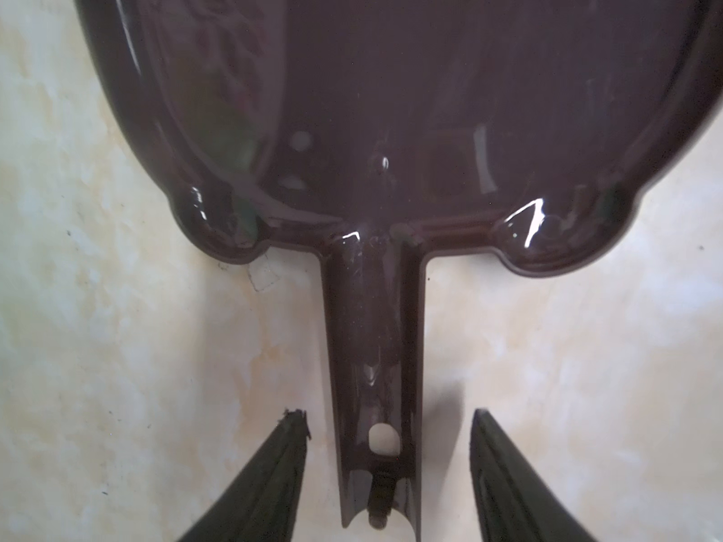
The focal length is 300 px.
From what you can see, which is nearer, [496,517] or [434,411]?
[496,517]

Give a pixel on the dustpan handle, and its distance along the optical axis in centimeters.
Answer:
(375, 329), 10.2 centimeters

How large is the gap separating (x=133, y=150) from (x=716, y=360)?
200 mm

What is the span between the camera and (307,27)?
84 mm

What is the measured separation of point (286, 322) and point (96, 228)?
8.9 cm

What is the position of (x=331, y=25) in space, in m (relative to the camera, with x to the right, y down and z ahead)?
(-0.008, -0.064, 0.082)

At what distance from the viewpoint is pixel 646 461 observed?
0.094 meters

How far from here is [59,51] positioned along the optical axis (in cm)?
11.4

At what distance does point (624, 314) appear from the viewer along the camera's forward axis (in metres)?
0.084

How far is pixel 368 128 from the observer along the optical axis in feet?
0.284

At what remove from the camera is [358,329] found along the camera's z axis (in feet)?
0.338

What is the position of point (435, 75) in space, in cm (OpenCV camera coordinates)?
(2.0, -4.9, 7.9)

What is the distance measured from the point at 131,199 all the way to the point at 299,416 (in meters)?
0.102

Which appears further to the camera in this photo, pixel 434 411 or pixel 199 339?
pixel 199 339

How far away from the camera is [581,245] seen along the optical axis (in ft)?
0.259

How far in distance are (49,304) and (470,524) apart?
0.675ft

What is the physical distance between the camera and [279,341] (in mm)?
122

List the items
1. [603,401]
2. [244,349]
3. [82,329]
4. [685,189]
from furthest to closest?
[82,329]
[244,349]
[603,401]
[685,189]
